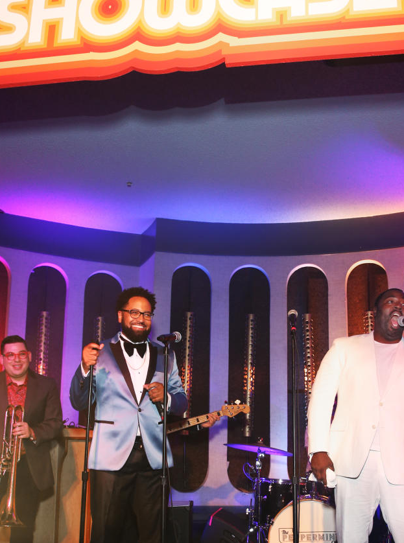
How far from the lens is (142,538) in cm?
432

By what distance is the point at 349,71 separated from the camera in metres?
5.67

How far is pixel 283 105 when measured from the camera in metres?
6.34

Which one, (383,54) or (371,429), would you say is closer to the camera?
(383,54)

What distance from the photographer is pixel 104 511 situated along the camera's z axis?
169 inches

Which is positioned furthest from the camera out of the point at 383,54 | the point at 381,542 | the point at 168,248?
the point at 168,248

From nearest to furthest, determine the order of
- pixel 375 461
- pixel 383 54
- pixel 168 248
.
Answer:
pixel 383 54 < pixel 375 461 < pixel 168 248

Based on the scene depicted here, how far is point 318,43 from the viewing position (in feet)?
9.14

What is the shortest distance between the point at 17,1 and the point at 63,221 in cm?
677

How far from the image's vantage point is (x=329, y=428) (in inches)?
161

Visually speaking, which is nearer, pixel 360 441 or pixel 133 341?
pixel 360 441

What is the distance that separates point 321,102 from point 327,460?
11.7ft

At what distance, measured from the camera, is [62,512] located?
21.4 feet

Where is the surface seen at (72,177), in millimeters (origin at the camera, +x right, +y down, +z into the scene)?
(-1569, -1134, 8177)

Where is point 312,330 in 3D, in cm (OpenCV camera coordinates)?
(157, 85, 942)

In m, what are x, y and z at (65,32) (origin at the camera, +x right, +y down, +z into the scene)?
(-0.61, -1.07, 3.05)

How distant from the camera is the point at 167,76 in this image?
5911 mm

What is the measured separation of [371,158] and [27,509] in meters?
5.07

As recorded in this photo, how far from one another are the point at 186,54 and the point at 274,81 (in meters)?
3.10

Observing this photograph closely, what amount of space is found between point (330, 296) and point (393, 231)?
1.24 m

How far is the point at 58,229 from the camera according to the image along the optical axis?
9.80 metres

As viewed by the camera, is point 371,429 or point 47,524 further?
point 47,524

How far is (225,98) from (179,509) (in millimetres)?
3861
